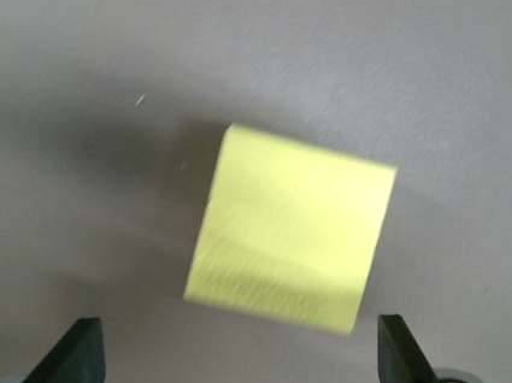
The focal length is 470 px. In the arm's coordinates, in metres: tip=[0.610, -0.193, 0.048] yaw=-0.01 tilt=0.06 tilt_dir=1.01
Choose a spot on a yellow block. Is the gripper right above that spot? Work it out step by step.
Yellow block: pixel (295, 213)
Going straight down, the gripper lands at: (244, 270)
Gap right in the picture ~ 0.019 m
Gap up in the picture ~ 0.039 m
Picture right, in the arm's axes = (cos(yaw), sin(yaw)) = (cos(-0.01), sin(-0.01)) = (1.000, -0.010)
Picture up, in the arm's axes = (-sin(yaw), cos(yaw)) = (0.010, 1.000)
Move = gap right * picture right + gap up * picture up = 0.019 * (1.000, -0.010) + 0.039 * (0.010, 1.000) = (0.019, 0.039) m
New position = tip + move = (0.610, -0.193) + (0.019, 0.039) = (0.629, -0.154) m
Length of the move = sqrt(0.019**2 + 0.039**2) = 0.043 m
Lined up (within 0.02 m)? 0.043 >= 0.02, so no
